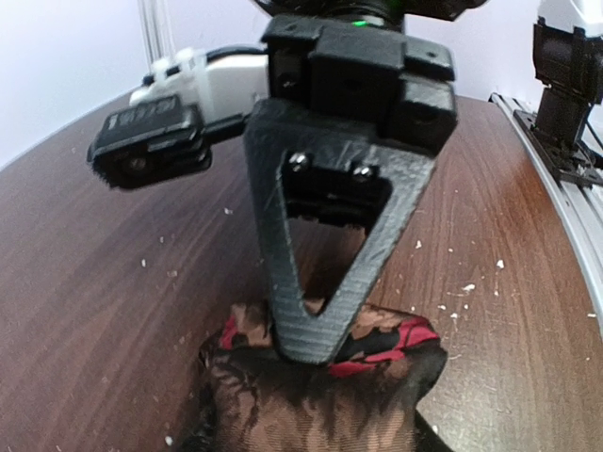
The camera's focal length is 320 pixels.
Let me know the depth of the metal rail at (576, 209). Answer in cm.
Maybe 20.9 cm.

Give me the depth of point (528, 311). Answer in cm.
Close to 14.1 cm.

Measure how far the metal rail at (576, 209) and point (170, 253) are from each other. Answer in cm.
It's about 32.1 cm.

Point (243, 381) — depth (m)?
Estimated at 0.081 m.

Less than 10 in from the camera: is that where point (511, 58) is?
no

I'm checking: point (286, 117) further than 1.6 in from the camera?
yes

